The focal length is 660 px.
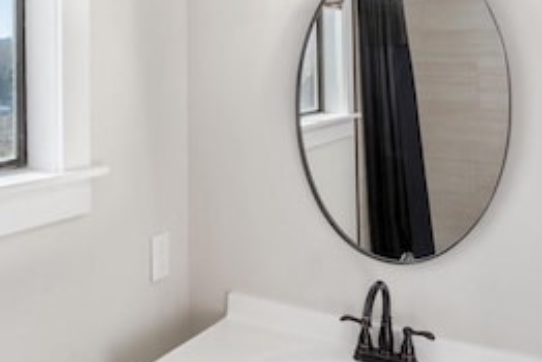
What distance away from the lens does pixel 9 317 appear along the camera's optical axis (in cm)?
148

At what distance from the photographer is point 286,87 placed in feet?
6.16

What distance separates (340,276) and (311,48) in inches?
24.8

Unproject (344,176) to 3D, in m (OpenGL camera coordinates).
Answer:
(0.19, 0.02, -1.82)

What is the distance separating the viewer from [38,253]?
60.5 inches

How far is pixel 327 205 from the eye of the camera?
73.1 inches

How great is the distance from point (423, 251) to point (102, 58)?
961 mm

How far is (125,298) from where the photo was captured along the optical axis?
1.84 metres

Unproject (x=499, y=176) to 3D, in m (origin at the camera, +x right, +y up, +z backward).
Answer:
(0.54, 0.02, -1.64)

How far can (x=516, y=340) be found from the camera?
66.2 inches

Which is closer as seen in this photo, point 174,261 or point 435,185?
point 435,185

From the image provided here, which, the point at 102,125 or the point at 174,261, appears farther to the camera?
the point at 174,261

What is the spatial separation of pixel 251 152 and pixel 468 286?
0.68 m

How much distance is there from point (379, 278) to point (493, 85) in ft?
1.90

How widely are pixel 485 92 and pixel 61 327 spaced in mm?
1177

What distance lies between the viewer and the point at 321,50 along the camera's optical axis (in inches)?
70.8

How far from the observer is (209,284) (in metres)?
2.09

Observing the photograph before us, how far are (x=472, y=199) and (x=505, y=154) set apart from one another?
13 cm

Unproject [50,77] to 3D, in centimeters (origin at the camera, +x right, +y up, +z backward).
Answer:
(-54, 25, -155)

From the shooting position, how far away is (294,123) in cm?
188
